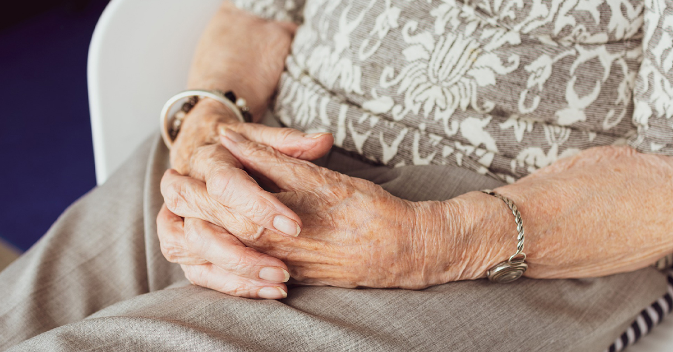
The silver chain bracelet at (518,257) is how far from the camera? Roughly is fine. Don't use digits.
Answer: four hundred seventeen millimetres
